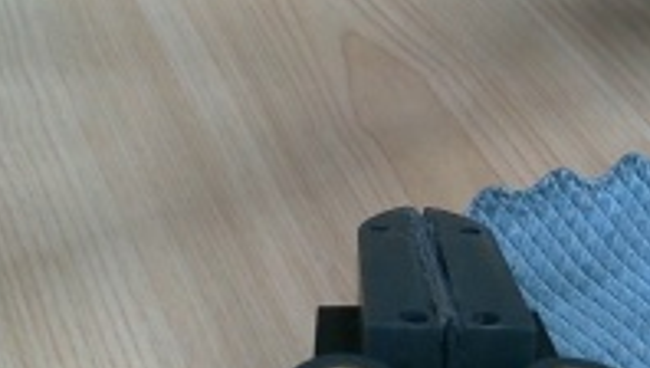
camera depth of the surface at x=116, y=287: 14.9 cm
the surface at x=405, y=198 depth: 16.4 cm
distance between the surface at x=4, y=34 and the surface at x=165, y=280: 8.9 cm
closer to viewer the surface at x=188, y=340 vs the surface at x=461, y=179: the surface at x=188, y=340
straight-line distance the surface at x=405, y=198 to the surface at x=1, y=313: 8.9 cm
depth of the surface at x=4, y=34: 19.4 cm
